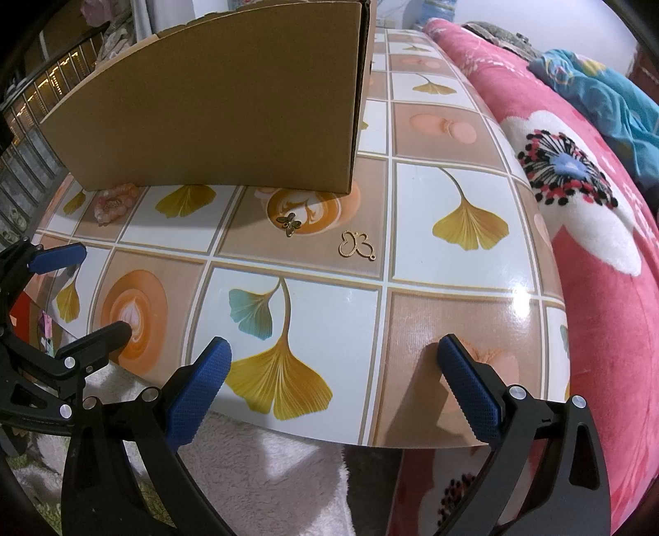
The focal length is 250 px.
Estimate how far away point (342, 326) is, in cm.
11.6
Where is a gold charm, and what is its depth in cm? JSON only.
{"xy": [353, 235], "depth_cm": 13.7}
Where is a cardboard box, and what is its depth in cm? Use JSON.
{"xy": [255, 95], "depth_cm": 9.0}
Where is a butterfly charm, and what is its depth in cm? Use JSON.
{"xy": [289, 222], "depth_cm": 14.0}
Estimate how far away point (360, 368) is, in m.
0.108
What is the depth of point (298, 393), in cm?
10.3
